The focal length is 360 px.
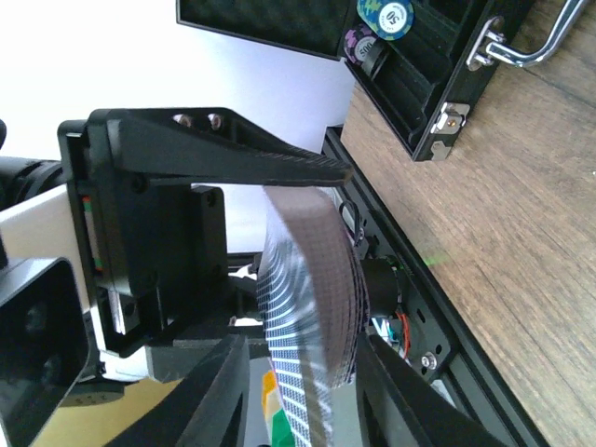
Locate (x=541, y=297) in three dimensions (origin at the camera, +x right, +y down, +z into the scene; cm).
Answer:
(16.1, 4.9, 23.6)

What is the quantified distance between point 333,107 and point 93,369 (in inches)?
18.64

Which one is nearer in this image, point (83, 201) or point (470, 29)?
point (83, 201)

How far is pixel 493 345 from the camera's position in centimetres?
27.6

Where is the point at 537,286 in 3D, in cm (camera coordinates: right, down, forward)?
(16.0, 4.2, 23.9)

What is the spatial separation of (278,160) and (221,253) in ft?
0.283

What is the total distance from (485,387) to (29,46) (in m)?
0.609

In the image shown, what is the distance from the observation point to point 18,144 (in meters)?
0.510

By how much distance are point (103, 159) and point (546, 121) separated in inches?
10.01

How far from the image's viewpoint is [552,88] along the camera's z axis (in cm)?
22.6

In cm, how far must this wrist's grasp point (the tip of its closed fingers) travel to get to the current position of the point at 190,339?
6.9

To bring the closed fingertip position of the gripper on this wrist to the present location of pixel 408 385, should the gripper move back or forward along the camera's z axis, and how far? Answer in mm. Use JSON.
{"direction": "back", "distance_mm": 31}

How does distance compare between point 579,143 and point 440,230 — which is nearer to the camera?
point 579,143

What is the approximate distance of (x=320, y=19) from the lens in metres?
0.429

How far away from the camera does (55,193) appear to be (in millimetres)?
133

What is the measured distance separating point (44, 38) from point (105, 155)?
1.464ft

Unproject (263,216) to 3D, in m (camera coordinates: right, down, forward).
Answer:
(-0.062, -0.013, 0.686)

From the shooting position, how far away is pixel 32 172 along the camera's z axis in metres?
0.168

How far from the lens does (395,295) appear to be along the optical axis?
1.218 feet

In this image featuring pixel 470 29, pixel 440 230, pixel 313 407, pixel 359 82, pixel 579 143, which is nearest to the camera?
pixel 313 407

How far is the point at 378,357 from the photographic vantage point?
0.247 feet

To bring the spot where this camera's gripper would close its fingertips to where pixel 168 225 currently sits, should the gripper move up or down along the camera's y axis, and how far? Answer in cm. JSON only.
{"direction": "up", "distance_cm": 3.3}

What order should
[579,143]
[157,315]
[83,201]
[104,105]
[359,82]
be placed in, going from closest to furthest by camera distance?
1. [83,201]
2. [157,315]
3. [579,143]
4. [359,82]
5. [104,105]

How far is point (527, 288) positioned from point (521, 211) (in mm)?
53

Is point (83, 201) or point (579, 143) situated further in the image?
point (579, 143)

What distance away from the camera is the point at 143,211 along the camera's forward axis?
13.7cm

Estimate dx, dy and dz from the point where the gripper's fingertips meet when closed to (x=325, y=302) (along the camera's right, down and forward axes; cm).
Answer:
(0.6, -1.4, 0.1)
